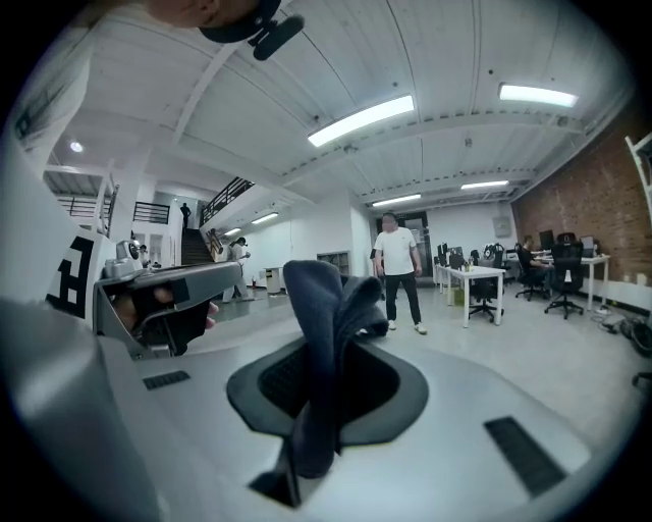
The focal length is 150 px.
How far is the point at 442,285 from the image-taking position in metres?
3.604

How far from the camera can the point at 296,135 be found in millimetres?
1822

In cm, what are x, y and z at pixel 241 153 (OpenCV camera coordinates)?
(-144.6, -167.3, 200.0)

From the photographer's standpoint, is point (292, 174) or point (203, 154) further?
point (292, 174)

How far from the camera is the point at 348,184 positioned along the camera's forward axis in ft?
11.135

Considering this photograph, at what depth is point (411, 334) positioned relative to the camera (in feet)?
5.915

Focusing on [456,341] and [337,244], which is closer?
[456,341]

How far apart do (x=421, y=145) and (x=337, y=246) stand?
2640mm

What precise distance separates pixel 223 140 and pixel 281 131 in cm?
88.2

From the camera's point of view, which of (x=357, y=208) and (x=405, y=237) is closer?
(x=405, y=237)

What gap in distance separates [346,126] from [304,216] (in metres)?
2.959

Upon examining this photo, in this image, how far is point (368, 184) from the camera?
11.256ft

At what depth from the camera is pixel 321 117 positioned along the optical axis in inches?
60.83

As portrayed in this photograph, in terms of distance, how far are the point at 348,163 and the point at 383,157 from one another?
2.132 feet

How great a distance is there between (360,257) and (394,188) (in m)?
2.036

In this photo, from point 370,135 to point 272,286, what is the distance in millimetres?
4162

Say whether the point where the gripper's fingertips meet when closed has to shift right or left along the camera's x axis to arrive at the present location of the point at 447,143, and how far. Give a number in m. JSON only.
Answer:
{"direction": "right", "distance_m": 1.969}

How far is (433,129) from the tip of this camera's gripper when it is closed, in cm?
257.4

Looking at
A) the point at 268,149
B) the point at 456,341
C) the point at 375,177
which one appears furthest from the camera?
the point at 375,177

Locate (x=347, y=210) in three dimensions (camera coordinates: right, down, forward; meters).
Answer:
(0.388, -1.078, 3.482)

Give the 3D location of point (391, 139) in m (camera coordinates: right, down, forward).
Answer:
(0.840, -1.637, 1.747)

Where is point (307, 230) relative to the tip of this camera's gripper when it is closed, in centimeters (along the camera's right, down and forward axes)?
(-64.5, -75.1, 397.0)

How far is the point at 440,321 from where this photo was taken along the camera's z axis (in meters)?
2.006

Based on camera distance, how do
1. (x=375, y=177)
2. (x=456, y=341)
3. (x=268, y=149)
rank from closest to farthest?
(x=456, y=341), (x=268, y=149), (x=375, y=177)

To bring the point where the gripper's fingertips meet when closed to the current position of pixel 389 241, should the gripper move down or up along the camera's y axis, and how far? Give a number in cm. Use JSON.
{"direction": "up", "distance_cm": 26.8}

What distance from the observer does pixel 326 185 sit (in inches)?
132.91

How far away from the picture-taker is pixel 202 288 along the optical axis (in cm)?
9.6
